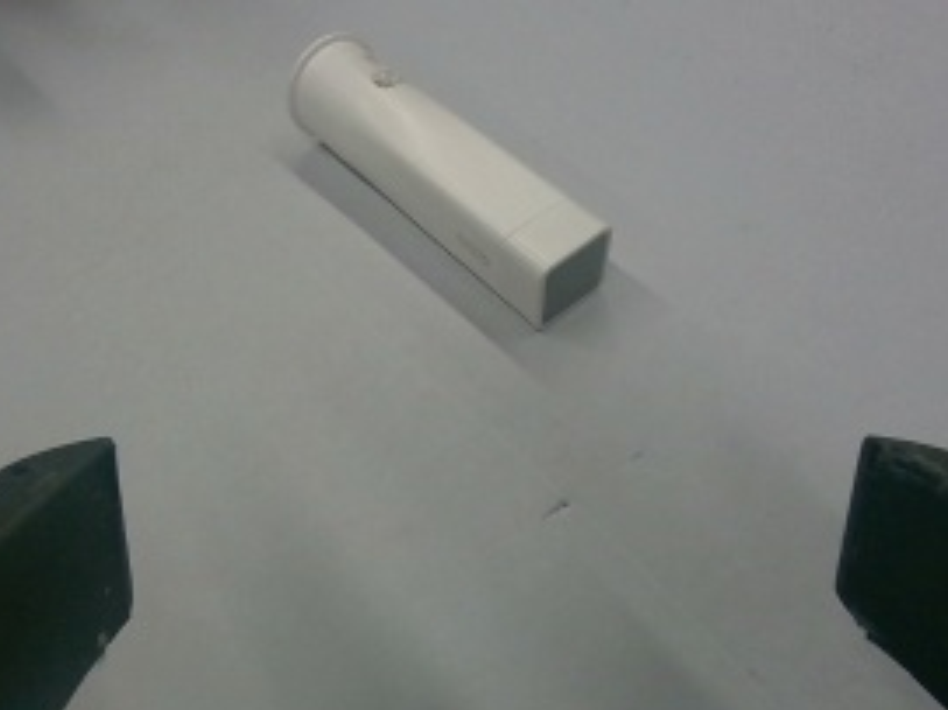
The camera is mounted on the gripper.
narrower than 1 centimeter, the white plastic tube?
No.
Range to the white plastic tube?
About 15.3 centimeters.
